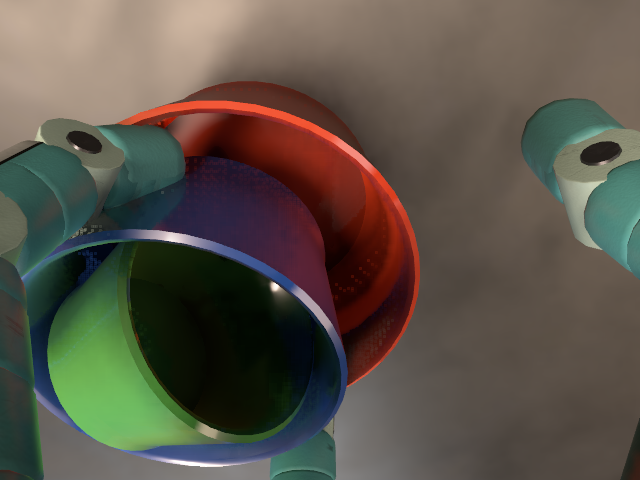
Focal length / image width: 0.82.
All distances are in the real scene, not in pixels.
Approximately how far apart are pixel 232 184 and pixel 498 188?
9.8 cm

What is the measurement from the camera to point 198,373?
0.510 feet

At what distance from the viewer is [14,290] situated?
71 mm

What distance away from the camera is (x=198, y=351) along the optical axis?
6.26 inches

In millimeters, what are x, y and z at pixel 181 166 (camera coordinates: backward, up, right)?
(-124, 17, -32)

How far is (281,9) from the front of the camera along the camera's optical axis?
15.3 centimetres

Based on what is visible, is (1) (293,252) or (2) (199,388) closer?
(1) (293,252)

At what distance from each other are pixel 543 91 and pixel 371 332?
0.091 m

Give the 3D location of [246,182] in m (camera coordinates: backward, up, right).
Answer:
(-0.133, 0.014, -0.018)

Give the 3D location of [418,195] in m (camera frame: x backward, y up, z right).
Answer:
(-0.183, 0.015, 0.034)

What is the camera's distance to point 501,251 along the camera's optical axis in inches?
7.64

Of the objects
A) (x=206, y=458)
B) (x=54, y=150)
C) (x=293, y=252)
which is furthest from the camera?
(x=206, y=458)

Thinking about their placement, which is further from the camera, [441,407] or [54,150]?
[441,407]

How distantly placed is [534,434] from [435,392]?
2.19 inches

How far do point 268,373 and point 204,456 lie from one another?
0.096ft

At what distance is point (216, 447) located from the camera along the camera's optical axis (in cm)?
14.7

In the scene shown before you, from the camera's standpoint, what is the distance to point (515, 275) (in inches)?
7.86

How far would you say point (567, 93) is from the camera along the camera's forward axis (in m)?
0.163

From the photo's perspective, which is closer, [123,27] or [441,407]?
[123,27]

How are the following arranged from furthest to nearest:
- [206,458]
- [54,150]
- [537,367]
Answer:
[537,367]
[206,458]
[54,150]

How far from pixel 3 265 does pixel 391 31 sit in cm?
12.3

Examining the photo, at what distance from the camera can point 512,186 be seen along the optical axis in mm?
180

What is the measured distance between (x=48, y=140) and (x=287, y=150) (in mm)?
85
